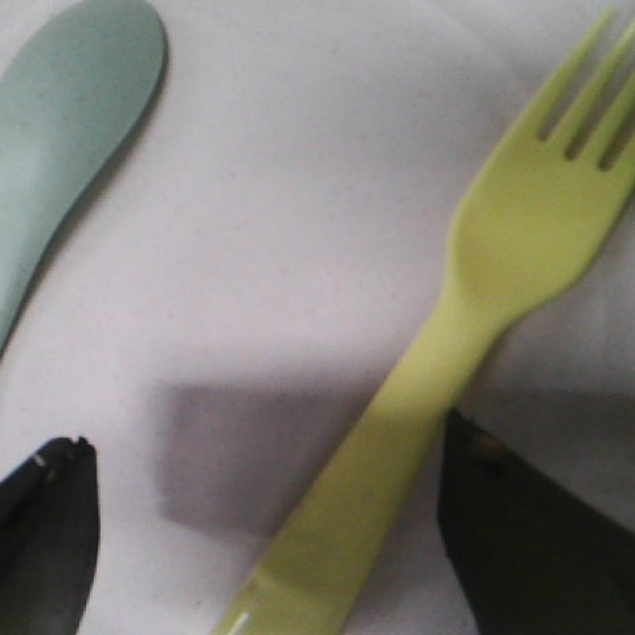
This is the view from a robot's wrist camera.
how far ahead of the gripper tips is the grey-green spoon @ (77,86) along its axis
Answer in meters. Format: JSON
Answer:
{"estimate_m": 0.058}
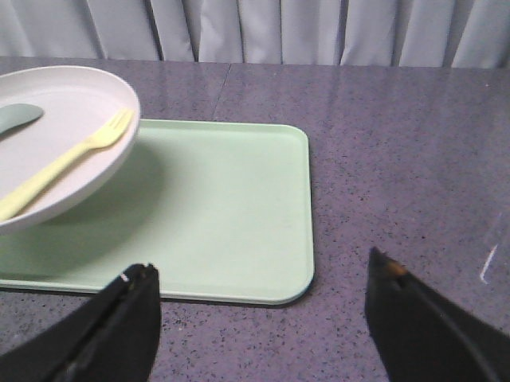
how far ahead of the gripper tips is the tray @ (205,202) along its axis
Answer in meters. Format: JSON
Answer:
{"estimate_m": 0.270}
